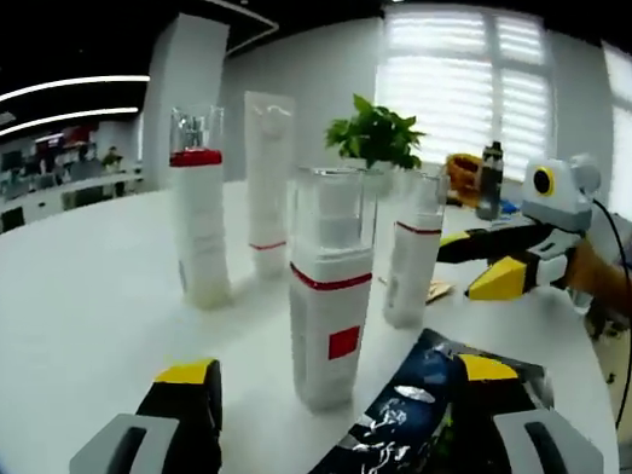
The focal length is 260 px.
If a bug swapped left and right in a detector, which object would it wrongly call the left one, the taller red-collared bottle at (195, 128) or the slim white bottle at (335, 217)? the slim white bottle
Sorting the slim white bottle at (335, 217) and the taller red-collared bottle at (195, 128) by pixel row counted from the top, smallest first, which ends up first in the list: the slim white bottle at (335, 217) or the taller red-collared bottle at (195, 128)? the taller red-collared bottle
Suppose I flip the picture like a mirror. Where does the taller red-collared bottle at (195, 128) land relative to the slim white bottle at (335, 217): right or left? right
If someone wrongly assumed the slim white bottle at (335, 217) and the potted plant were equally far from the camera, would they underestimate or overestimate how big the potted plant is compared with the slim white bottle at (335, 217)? underestimate
